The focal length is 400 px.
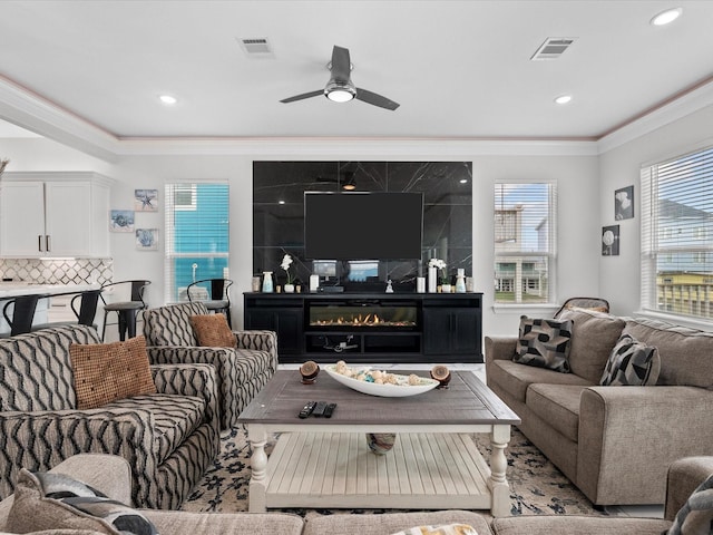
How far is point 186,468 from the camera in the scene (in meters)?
1.94

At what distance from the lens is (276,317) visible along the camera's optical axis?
4949mm

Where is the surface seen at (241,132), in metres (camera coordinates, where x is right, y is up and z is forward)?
(-1.43, 1.68, 4.92)

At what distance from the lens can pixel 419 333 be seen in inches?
196

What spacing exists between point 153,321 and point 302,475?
5.51 ft

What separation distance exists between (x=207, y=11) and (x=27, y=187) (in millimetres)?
4009

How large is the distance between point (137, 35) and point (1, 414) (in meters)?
2.59

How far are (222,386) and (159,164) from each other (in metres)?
3.78

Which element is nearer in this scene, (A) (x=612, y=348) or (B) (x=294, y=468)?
(B) (x=294, y=468)

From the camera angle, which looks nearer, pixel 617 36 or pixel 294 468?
pixel 294 468

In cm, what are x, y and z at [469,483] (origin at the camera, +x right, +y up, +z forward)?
(55, -104, 191)

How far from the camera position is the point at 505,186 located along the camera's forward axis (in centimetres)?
532

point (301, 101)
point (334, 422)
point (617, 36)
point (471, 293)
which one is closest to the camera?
point (334, 422)

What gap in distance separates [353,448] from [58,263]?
206 inches

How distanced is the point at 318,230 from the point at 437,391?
3336 mm

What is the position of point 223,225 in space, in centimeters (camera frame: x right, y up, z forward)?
(-179, 56, 533)

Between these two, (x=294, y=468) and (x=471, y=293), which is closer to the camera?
(x=294, y=468)

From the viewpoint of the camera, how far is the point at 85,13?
261 cm

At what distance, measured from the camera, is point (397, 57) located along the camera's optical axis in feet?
10.3

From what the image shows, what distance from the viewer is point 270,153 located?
525 centimetres

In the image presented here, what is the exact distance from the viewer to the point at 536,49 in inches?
120

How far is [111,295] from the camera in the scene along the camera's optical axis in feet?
17.4

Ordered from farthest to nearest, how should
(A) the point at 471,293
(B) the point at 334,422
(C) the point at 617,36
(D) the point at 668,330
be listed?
(A) the point at 471,293 > (C) the point at 617,36 > (D) the point at 668,330 > (B) the point at 334,422
